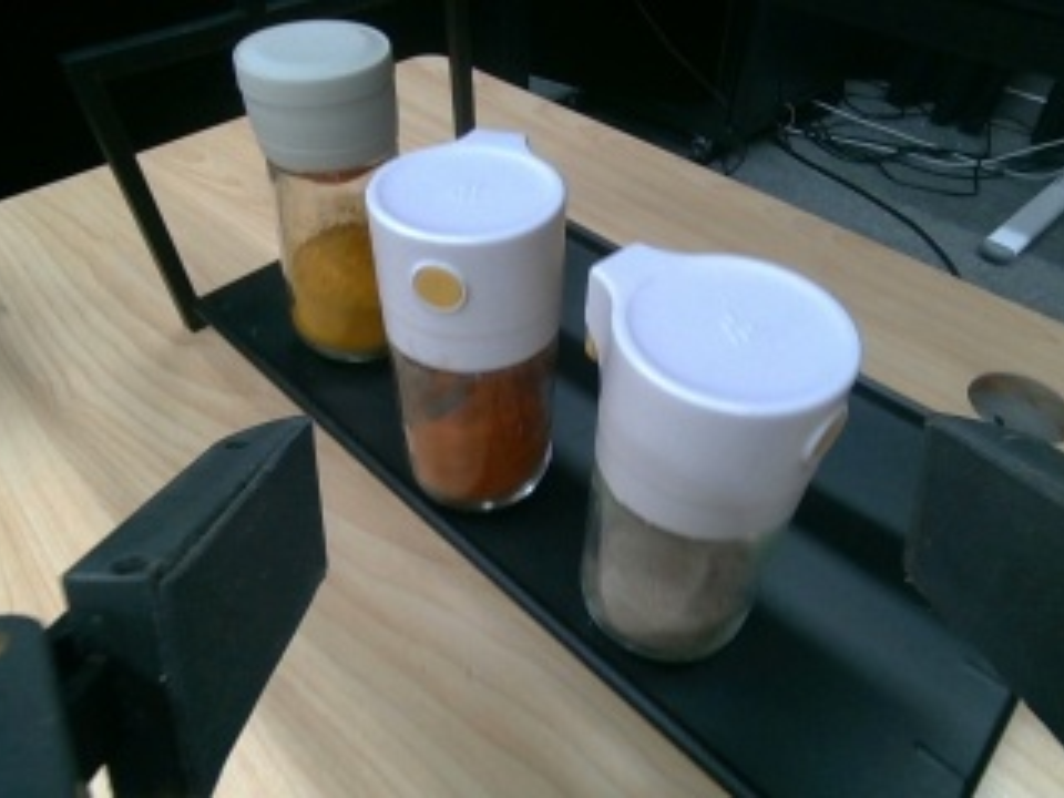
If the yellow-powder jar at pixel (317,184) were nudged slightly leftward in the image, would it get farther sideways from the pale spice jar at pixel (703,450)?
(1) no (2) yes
2
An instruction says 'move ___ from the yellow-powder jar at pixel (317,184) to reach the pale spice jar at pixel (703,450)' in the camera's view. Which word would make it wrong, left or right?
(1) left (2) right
1
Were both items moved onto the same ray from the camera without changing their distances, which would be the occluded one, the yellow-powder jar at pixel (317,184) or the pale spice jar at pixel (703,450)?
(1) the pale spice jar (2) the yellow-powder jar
2
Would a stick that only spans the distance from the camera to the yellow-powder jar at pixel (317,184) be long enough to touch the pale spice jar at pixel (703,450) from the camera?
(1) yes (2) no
1
